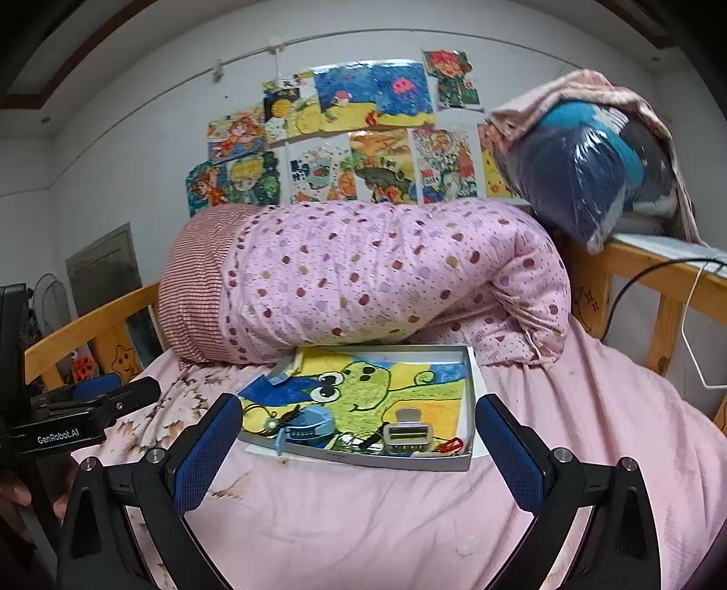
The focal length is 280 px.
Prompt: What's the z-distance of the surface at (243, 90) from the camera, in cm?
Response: Roughly 91.8 cm from the viewpoint.

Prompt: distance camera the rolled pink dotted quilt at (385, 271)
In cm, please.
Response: 46.6 cm.

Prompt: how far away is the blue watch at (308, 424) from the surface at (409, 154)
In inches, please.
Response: Roughly 44.5 in.

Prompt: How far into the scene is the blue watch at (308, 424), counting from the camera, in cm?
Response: Around 35.0 cm.

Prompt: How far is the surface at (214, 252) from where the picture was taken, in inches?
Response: Close to 22.5 in.

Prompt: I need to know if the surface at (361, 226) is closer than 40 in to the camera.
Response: Yes

